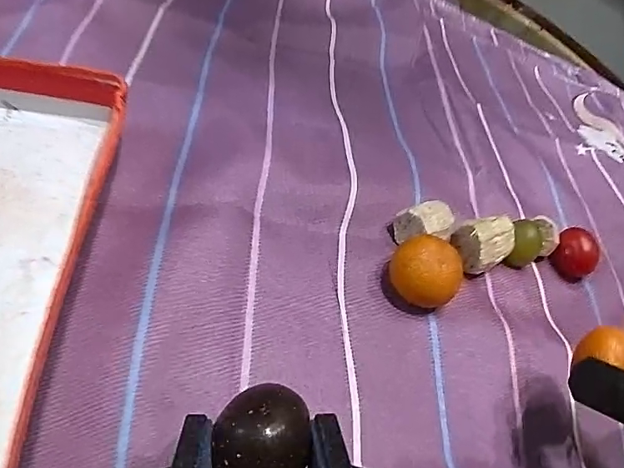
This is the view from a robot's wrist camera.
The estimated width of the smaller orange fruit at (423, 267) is 34 mm.
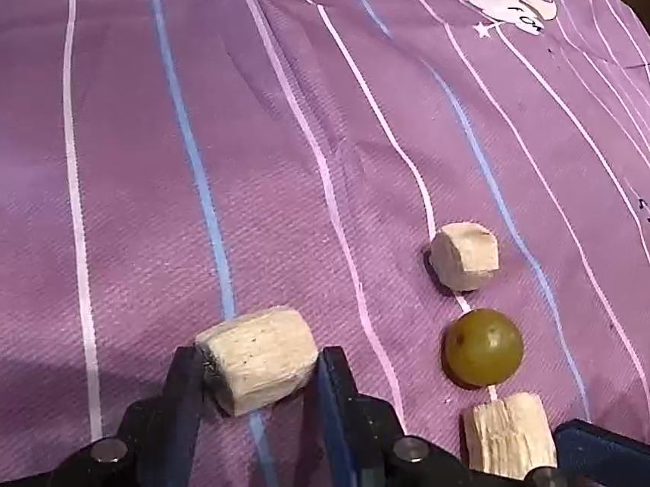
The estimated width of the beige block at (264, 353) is 28 mm.
